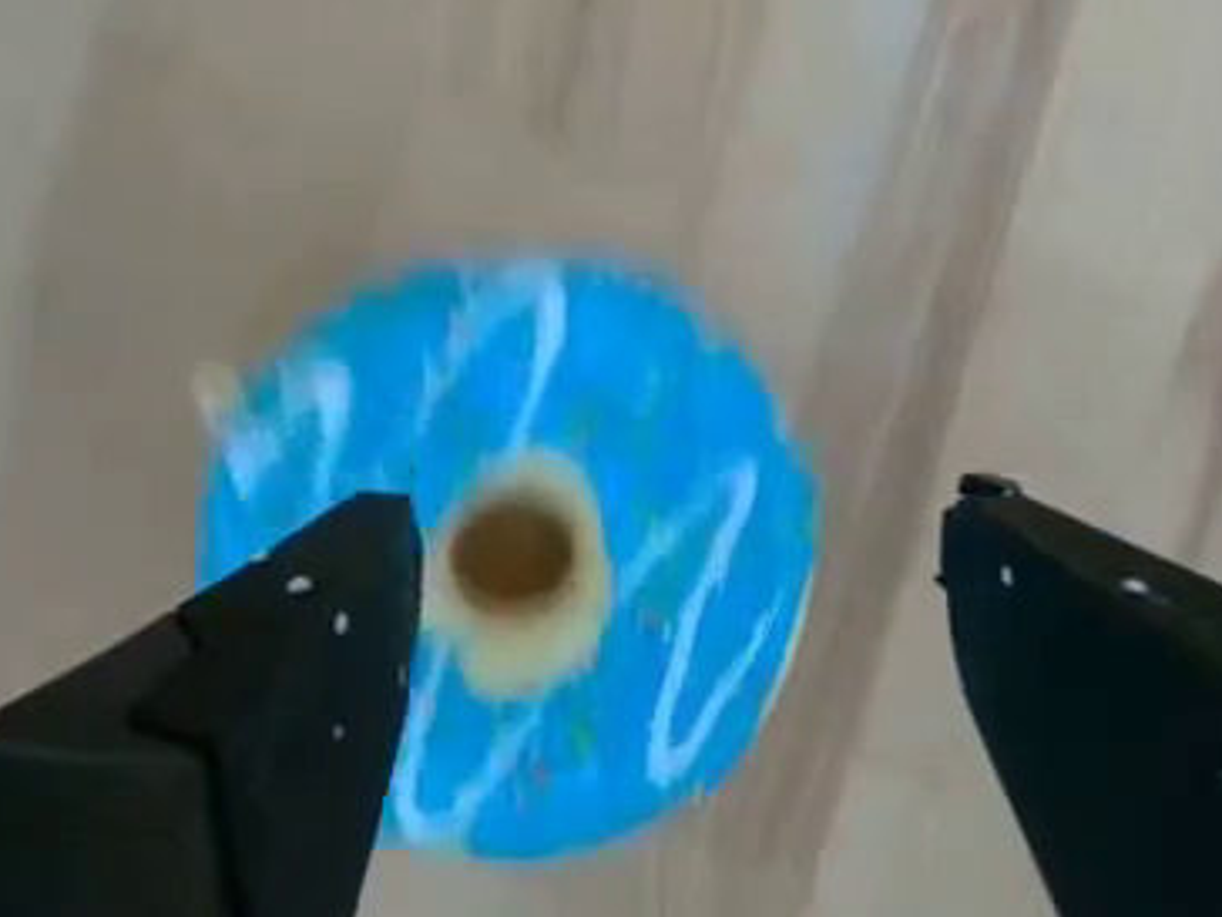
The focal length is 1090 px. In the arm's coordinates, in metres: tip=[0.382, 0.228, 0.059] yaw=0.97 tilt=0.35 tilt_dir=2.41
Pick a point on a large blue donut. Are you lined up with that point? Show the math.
Large blue donut: at (515, 555)
Where the gripper would land: (648, 473)
Error right in the picture ≈ -0.017 m
Error up in the picture ≈ -0.013 m
Picture right, in the arm's axes = (cos(yaw), sin(yaw)) = (cos(0.97), sin(0.97)) = (0.565, 0.825)
Picture up, in the arm's axes = (-sin(yaw), cos(yaw)) = (-0.825, 0.565)
Move = error right * picture right + error up * picture up = -0.017 * (0.565, 0.825) + (-0.013) * (-0.825, 0.565) = (0.001, -0.021) m
Target = tip + move = (0.382, 0.228) + (0.001, -0.021) = (0.383, 0.207) m
Length of the move = sqrt(0.001^2 + (-0.021)^2) = 0.021 m
Lined up (within 0.02 m)? 0.021 >= 0.02, so no
